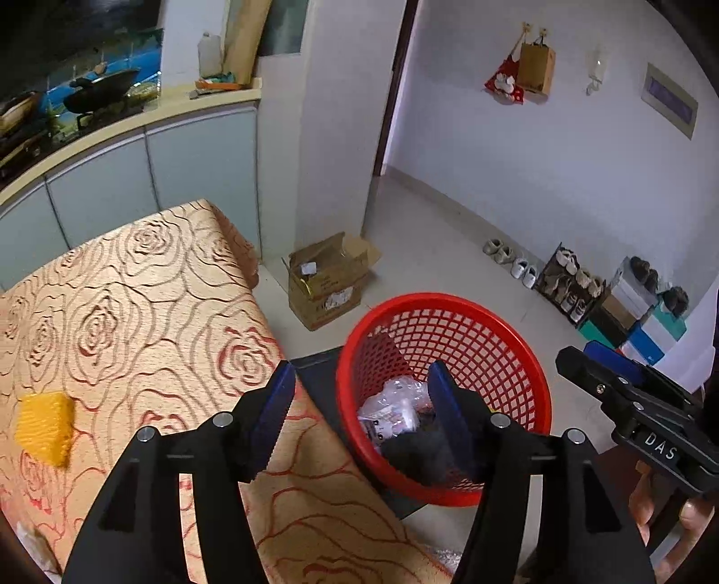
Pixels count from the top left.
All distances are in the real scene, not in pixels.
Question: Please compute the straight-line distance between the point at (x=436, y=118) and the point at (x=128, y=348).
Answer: 213.3 cm.

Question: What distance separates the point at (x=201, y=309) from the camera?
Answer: 21.4 cm.

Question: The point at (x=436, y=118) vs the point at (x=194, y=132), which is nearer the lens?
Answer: The point at (x=194, y=132).

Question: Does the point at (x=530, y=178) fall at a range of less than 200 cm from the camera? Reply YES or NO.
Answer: YES.

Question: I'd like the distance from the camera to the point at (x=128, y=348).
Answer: 17.1 cm.

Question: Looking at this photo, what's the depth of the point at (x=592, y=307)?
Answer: 117.9 cm.

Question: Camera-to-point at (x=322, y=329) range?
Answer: 106.0 cm.

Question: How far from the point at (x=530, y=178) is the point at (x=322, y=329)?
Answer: 152.0 cm.

